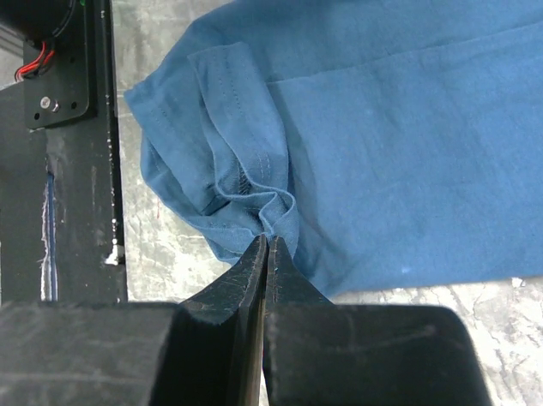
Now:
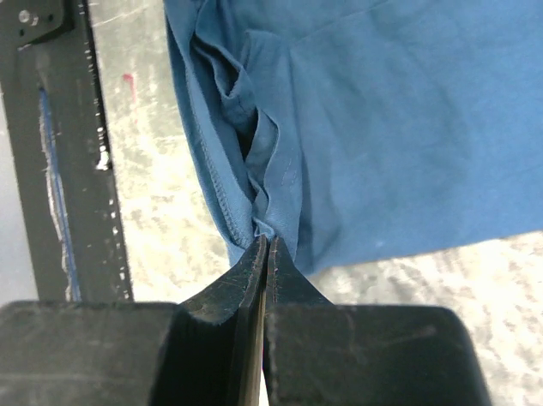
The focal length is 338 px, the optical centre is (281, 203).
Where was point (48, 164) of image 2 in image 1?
[46, 255]
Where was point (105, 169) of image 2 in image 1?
[116, 263]
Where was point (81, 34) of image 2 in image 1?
[104, 123]
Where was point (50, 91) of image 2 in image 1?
[58, 175]
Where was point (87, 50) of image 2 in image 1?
[109, 139]
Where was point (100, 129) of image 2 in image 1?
[114, 221]
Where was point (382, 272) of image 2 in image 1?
hidden
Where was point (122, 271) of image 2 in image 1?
hidden
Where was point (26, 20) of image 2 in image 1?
[46, 106]
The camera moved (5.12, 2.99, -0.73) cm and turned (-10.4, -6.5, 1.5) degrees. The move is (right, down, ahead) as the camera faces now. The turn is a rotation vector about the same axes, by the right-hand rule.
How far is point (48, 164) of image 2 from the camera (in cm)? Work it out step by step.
In image 1: (46, 255)
Lens distortion: small
Corrected for the turn = (46, 255) rotated by (10.4, 6.5, -1.5) degrees = (102, 197)
Parallax in x = 102 − 48 = 54 px
Pixels from centre = 102 − 281 = -179 px
Depth = (focal length × move right − pixels from centre × move ahead) ÷ parallax = (338 × 5.12 − (-179) × (-0.73)) ÷ 54 = (1730.56 − 130.67) ÷ 54 = 1599.89 ÷ 54 = 29.6 cm
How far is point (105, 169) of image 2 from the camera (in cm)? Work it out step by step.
In image 1: (116, 263)
Lens distortion: small
Corrected for the turn = (116, 263) rotated by (10.4, 6.5, -1.5) degrees = (164, 203)
Parallax in x = 164 − 105 = 59 px
Pixels from centre = 164 − 281 = -117 px
Depth = (focal length × move right − pixels from centre × move ahead) ÷ parallax = (338 × 5.12 − (-117) × (-0.73)) ÷ 59 = (1730.56 − 85.41) ÷ 59 = 1645.15 ÷ 59 = 27.9 cm
